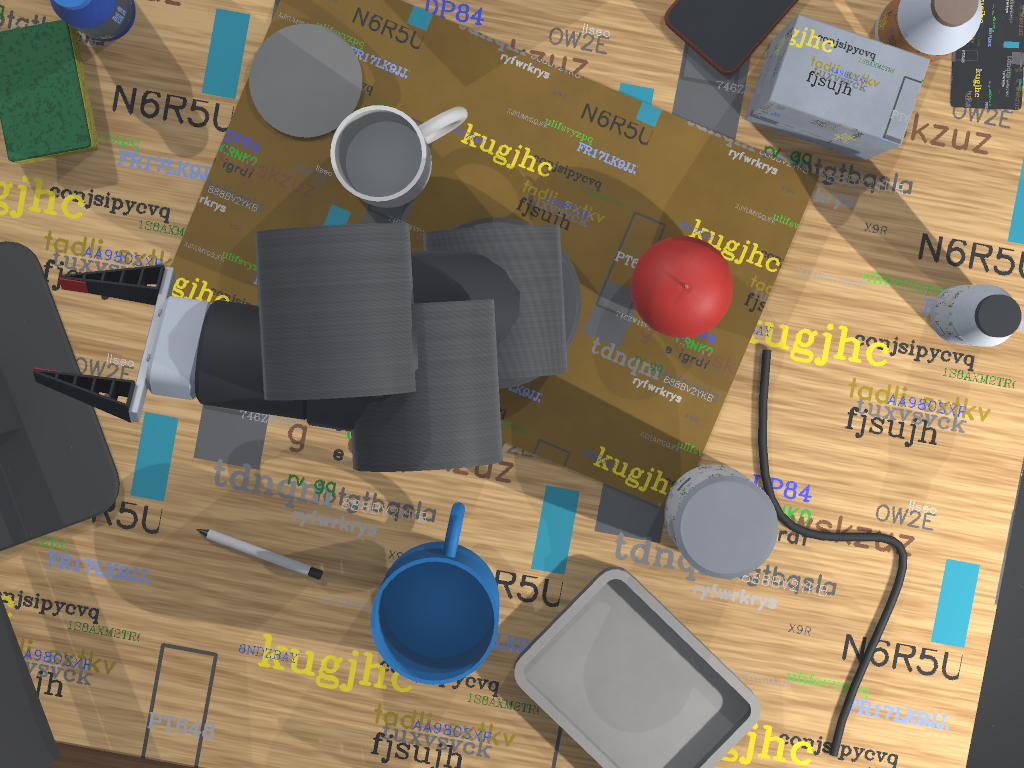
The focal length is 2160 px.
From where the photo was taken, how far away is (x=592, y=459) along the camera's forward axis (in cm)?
164.3

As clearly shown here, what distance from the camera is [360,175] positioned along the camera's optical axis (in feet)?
5.353

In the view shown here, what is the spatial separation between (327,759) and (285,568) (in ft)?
0.493

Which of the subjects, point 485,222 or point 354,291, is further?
point 485,222

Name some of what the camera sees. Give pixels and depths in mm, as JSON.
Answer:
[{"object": "coaster", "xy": [305, 80], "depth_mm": 1629}, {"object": "bottle", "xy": [975, 315], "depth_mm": 1514}]

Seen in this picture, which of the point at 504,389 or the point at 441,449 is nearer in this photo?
the point at 441,449

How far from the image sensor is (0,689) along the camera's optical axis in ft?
4.710

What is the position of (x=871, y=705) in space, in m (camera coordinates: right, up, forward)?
(0.275, -0.246, 1.652)

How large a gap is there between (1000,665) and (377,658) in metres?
1.134

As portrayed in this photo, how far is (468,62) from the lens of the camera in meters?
1.632

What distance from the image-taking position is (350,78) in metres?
1.629

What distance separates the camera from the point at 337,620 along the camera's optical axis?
5.414ft

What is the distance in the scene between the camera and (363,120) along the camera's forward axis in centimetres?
158.1

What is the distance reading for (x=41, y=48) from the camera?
5.244ft

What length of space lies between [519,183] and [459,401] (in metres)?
0.320

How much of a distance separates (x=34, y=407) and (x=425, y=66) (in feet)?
1.287

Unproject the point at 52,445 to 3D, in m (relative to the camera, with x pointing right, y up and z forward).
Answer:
(-0.348, -0.047, 1.635)
